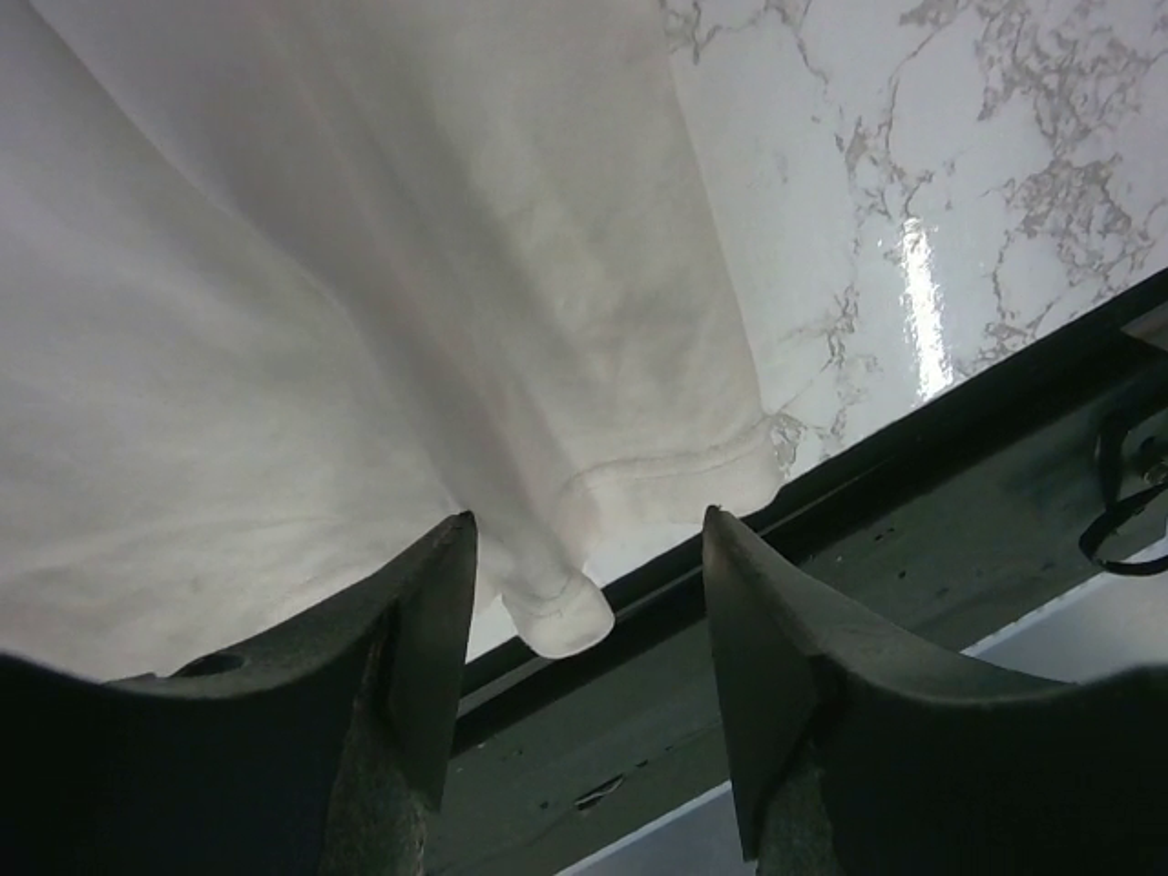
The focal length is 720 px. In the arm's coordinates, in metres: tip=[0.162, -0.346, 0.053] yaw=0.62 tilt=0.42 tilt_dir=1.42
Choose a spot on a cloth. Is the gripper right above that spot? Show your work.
Cloth: at (362, 269)
Spot straight below the gripper: (549, 449)
Error right in the picture ≈ -0.036 m
Error up in the picture ≈ 0.050 m
Picture right, in the arm's axes = (cos(yaw), sin(yaw)) = (cos(0.62), sin(0.62)) = (0.814, 0.581)
Picture up, in the arm's axes = (-sin(yaw), cos(yaw)) = (-0.581, 0.814)
Move = error right × picture right + error up × picture up = -0.036 × (0.814, 0.581) + 0.050 × (-0.581, 0.814) = (-0.058, 0.020) m
New position = tip + move = (0.162, -0.346) + (-0.058, 0.020) = (0.104, -0.326) m
Length of the move = √((-0.058)² + 0.020²) = 0.061 m
Lined up (within 0.02 m)? 0.061 ≥ 0.02, so no
